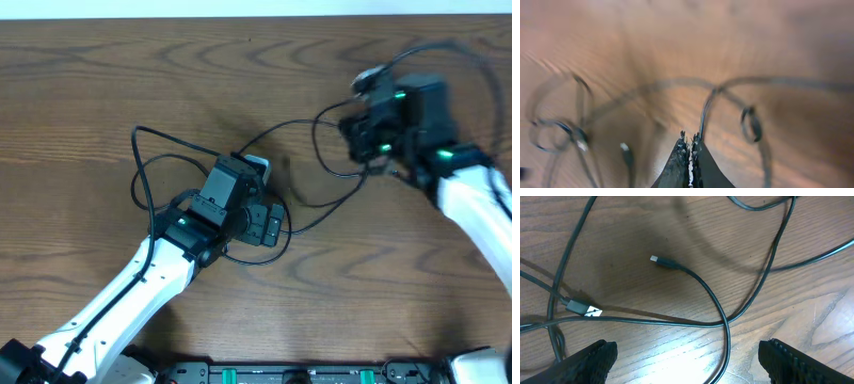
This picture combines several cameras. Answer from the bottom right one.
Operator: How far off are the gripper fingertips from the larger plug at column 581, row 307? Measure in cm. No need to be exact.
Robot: Roughly 13 cm.
